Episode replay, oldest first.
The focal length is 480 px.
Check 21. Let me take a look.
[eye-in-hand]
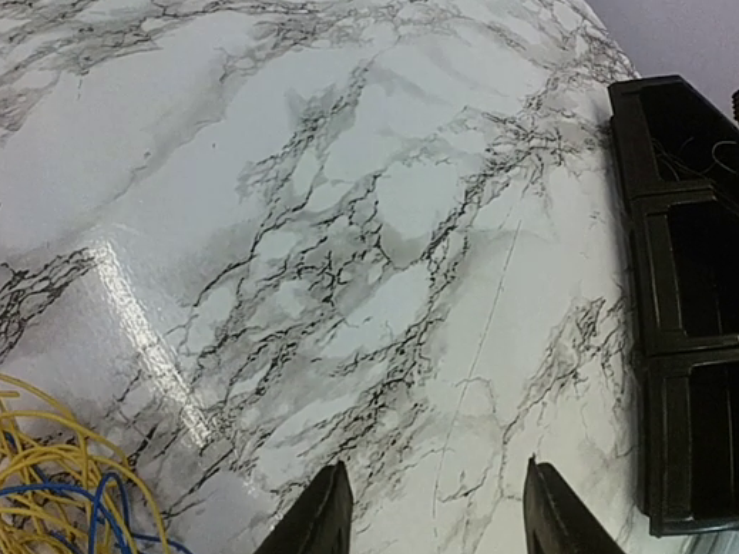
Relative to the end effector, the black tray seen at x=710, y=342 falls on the right.
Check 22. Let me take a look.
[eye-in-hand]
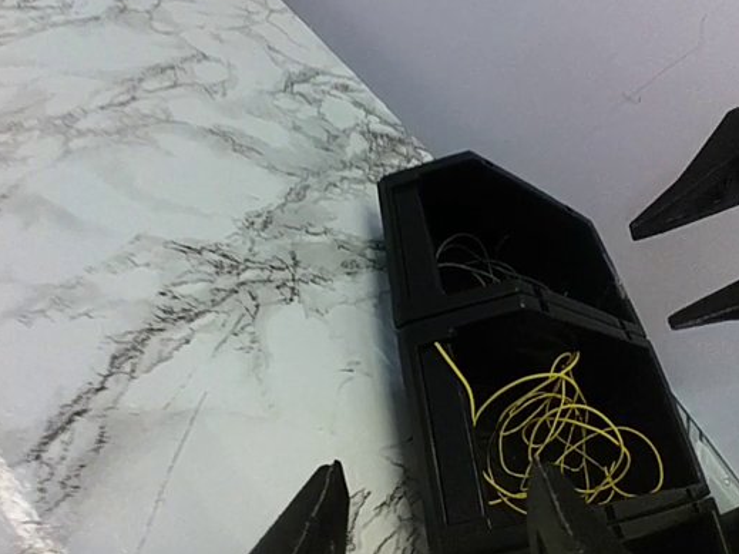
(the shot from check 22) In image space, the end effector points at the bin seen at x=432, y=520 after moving down.
